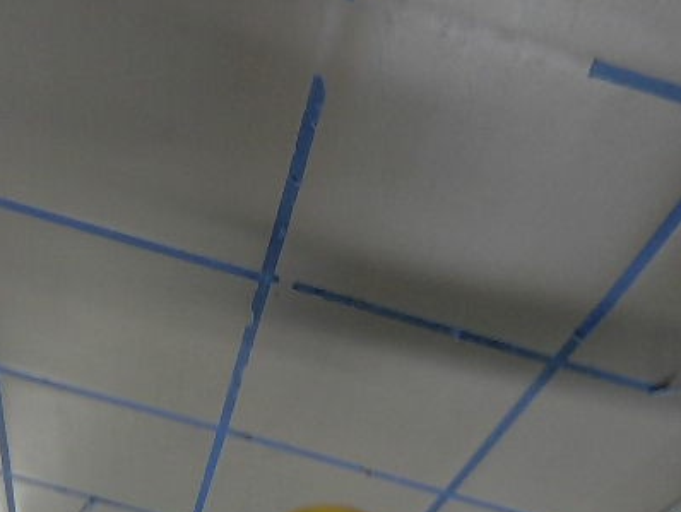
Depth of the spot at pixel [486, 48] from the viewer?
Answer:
46.5 centimeters
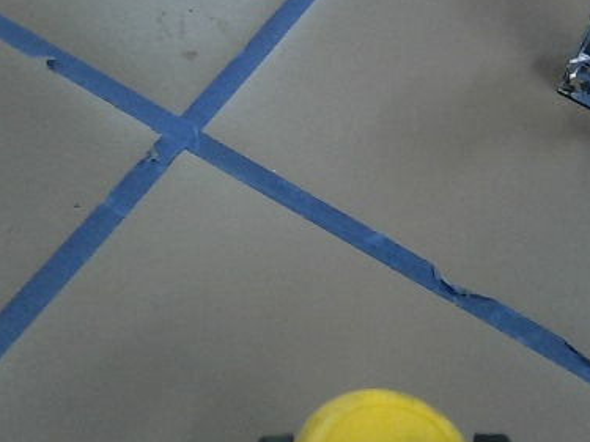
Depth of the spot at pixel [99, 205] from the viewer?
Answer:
25.5 centimeters
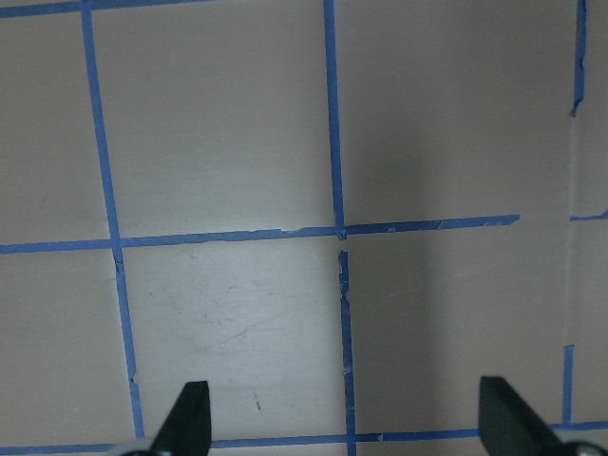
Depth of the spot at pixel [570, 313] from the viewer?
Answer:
47.3 centimeters
